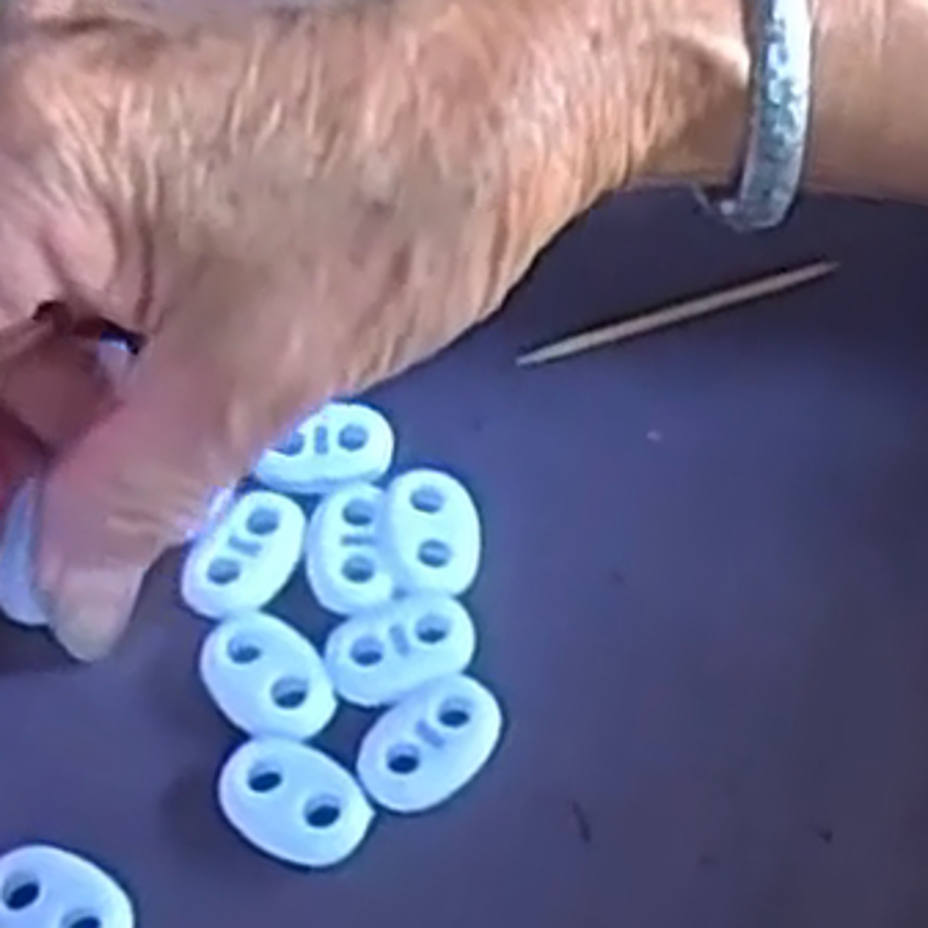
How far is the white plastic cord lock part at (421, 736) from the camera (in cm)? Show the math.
Edges: (365, 794), (494, 697)
Real size ≈ 2.4 cm
Size in the image = sqrt((494 - 365)^2 + (794 - 697)^2) = 161 px
Focal length ≈ 1930 px
Distance = focal length * real size / size in the image = 1930 * 2.4 / 161 = 28.8 cm
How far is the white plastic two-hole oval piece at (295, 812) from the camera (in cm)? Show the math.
Edges: (218, 806), (372, 807)
Real size ≈ 2.2 cm
Size in the image = sqrt((372 - 218)^2 + (807 - 806)^2) = 154 px
Distance = focal length * real size / size in the image = 1930 * 2.2 / 154 = 27.6 cm
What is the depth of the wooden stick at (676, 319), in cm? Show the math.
Edges: (518, 364), (835, 266)
Real size ≈ 5.8 cm
Size in the image = sqrt((835 - 518)^2 + (364 - 266)^2) = 332 px
Distance = focal length * real size / size in the image = 1930 * 5.8 / 332 = 33.7 cm
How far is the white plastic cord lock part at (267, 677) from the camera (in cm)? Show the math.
Edges: (200, 678), (329, 678)
Real size ≈ 1.9 cm
Size in the image = 329 - 200 = 129 px
Distance = focal length * real size / size in the image = 1930 * 1.9 / 129 = 28.4 cm
